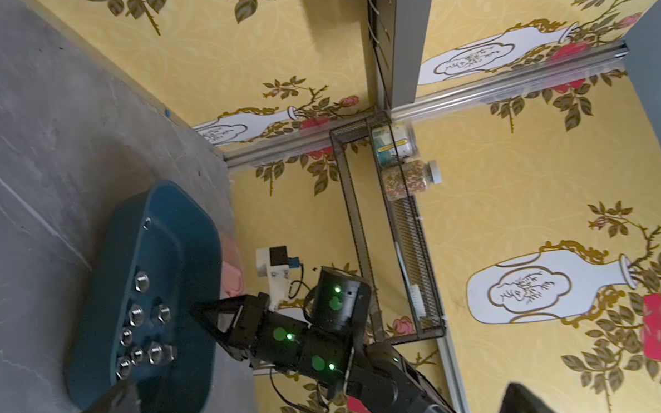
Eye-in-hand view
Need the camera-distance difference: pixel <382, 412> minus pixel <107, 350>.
approx. 92mm
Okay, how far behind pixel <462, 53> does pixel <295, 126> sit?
approx. 125mm
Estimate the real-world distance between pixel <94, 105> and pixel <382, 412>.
approx. 491mm
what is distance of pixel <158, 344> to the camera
approx. 456mm
